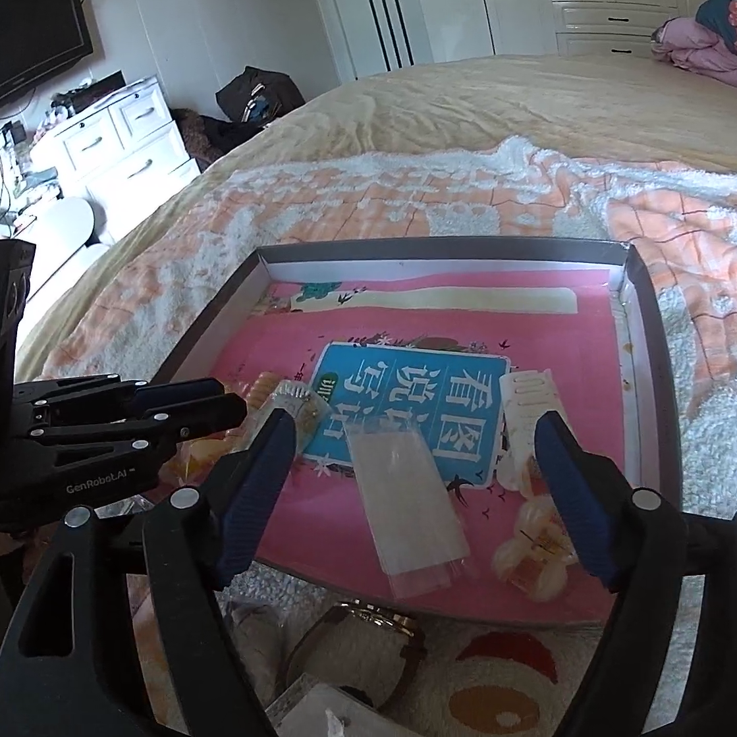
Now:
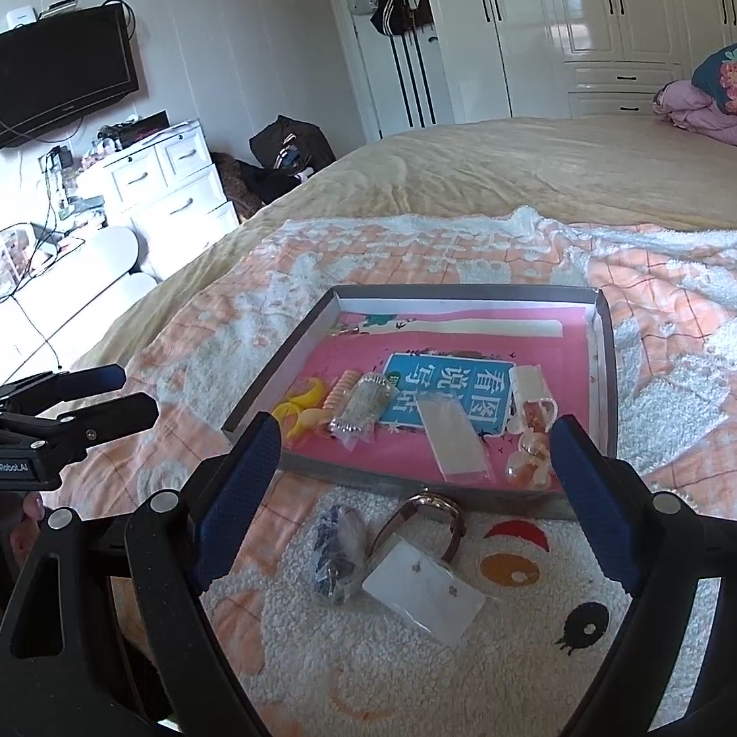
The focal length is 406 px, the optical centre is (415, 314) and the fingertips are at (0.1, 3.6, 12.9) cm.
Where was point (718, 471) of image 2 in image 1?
out of view
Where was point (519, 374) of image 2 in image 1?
[515, 377]
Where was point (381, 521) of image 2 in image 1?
[301, 623]
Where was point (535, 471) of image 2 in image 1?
[543, 571]
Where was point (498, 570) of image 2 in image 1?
[476, 710]
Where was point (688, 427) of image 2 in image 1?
out of view
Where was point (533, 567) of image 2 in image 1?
[531, 705]
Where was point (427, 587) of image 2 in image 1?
out of view
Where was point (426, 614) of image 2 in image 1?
out of view
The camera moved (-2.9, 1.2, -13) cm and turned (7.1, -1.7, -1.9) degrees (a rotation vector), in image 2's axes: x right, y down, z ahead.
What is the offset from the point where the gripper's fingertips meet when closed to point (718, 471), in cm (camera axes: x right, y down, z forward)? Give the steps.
Same point in image 1: out of view, so can't triangulate
Depth by eye ≈ 20.8 cm
Right of the camera ≈ 21.1 cm
Down from the camera ≈ 10.9 cm
Offset = (right, down, depth) - fingertips = (21.1, 10.9, 20.8) - (0.1, 3.6, 12.9) = (21.0, 7.3, 7.9) cm
Is that point where the fingertips would close? no
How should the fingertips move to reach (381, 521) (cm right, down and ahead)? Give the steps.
Same point in image 1: (301, 623)
Lens distortion: too large to triangulate
Depth by eye ≈ 25.6 cm
Right of the camera ≈ -2.4 cm
Down from the camera ≈ 14.4 cm
Offset = (right, down, depth) - fingertips = (-2.4, 14.4, 25.6) - (0.1, 3.6, 12.9) = (-2.5, 10.8, 12.7) cm
Is that point where the fingertips would close? no
